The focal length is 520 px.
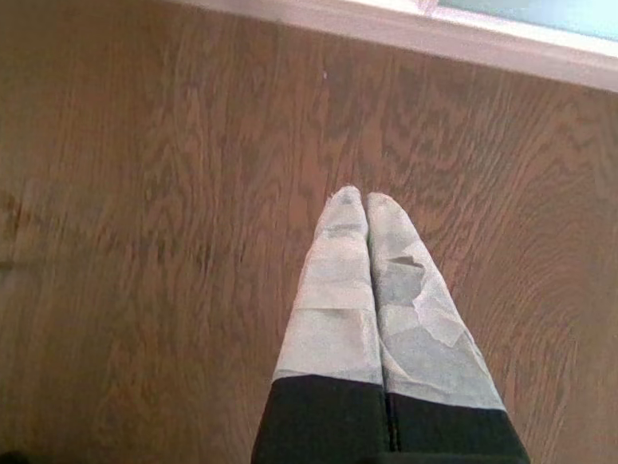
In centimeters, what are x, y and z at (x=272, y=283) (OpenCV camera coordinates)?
(-3.9, 5.6, 55.3)

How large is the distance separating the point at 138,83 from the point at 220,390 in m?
0.34

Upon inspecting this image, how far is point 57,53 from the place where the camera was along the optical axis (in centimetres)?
54.9

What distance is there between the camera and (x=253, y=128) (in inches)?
21.64

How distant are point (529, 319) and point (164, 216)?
41.1 cm

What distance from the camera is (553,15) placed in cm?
43.8

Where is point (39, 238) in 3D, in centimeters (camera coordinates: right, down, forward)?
(-28.9, 0.7, 55.3)

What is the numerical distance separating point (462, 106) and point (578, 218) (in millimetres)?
175

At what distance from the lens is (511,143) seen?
0.55 meters

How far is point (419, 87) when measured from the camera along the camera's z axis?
0.55 m

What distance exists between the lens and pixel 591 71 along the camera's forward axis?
0.52 meters

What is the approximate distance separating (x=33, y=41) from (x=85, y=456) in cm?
45.0

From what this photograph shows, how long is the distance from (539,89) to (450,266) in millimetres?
212

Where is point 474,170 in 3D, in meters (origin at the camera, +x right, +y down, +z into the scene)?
(0.178, -0.066, 0.550)

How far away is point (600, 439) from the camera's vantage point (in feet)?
1.85

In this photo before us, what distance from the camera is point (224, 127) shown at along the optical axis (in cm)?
55.0

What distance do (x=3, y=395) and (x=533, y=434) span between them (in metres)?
0.58

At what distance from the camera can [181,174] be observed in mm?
551
